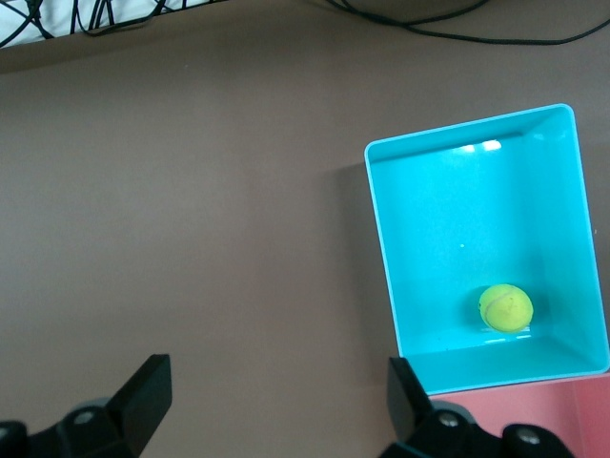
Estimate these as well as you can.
Prompt: Can you see if the yellow-green tennis ball near (505,305) is left of the fingertips?
A. Yes
B. No
Response: B

Prompt: From the camera, how far is the yellow-green tennis ball near (505,305)?
A. 799mm
B. 1329mm
C. 289mm
D. 481mm
Response: D

